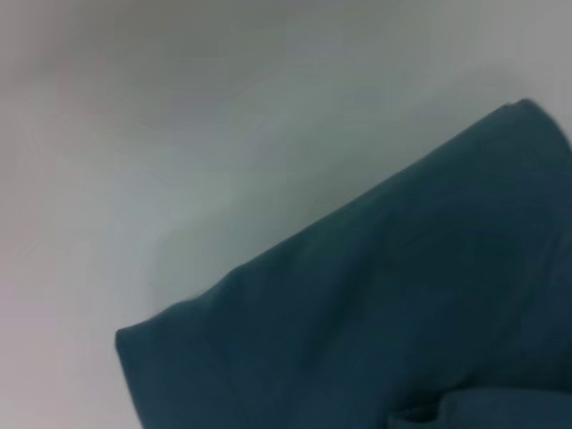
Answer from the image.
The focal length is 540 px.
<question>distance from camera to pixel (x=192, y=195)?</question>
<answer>263mm.</answer>
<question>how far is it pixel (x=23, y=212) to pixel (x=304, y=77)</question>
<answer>151mm.</answer>
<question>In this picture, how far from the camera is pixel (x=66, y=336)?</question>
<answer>256mm.</answer>
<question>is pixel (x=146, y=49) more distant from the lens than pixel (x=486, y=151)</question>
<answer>Yes.</answer>
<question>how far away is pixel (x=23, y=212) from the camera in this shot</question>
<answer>262mm.</answer>
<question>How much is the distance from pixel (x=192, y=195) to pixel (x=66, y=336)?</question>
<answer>88mm.</answer>
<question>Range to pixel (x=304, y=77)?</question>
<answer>270mm.</answer>
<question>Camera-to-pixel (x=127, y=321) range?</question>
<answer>256mm.</answer>
